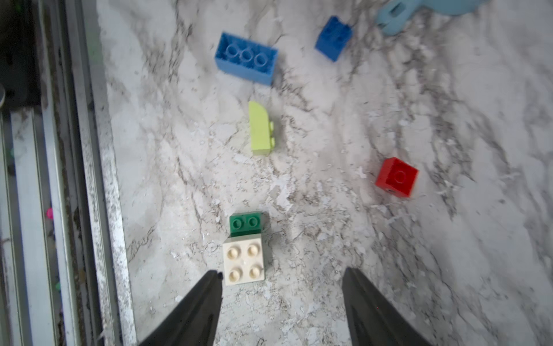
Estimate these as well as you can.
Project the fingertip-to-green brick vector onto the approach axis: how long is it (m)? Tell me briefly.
Something like 0.092 meters.
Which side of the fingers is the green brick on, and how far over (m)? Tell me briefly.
Should be 0.035 meters left.
